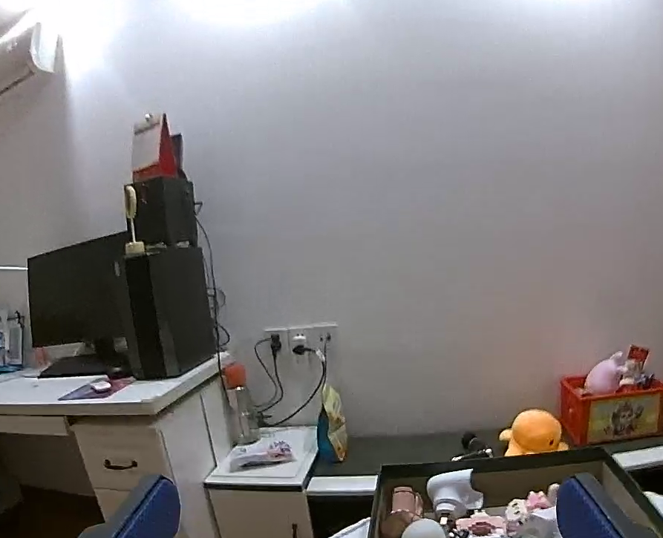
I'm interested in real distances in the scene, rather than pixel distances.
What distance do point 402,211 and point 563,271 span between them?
55.2 cm

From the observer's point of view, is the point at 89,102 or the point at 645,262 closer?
the point at 645,262

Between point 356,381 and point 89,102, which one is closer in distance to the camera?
point 356,381

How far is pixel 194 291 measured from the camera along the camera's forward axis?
137.5 cm

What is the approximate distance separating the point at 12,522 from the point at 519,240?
8.165 feet

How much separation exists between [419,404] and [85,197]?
148.6 cm

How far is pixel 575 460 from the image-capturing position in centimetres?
44.5

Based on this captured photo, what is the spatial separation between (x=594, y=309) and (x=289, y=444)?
1076mm

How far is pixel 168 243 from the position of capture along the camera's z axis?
127.3 centimetres

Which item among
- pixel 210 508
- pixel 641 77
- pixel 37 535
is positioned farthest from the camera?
pixel 37 535

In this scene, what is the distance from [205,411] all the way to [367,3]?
4.728 ft

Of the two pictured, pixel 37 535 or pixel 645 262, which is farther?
pixel 37 535

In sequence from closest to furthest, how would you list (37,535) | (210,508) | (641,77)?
(210,508) < (641,77) < (37,535)

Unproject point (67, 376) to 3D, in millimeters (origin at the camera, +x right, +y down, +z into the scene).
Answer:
(-935, 337, 1383)

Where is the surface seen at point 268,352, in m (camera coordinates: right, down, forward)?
(-0.210, 0.271, 1.489)

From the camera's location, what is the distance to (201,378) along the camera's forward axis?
4.151ft

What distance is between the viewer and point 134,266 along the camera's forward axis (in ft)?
3.958

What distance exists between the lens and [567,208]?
1.325 m

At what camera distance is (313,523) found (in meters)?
1.112

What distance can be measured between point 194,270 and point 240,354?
13.14 inches

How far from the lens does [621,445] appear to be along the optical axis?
3.500 ft

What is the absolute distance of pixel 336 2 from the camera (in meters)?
1.435

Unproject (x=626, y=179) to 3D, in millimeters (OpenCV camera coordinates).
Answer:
(967, -341, 1285)
